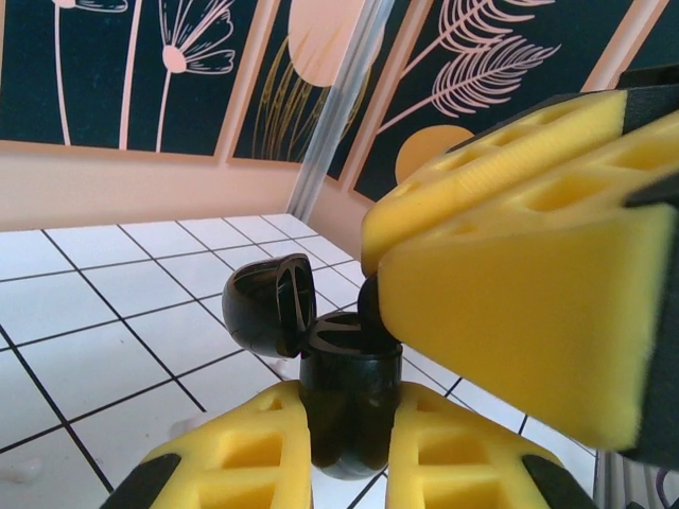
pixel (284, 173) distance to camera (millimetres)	896
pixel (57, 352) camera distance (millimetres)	385
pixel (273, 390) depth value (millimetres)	82
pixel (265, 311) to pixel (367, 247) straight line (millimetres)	25
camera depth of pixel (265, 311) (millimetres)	78
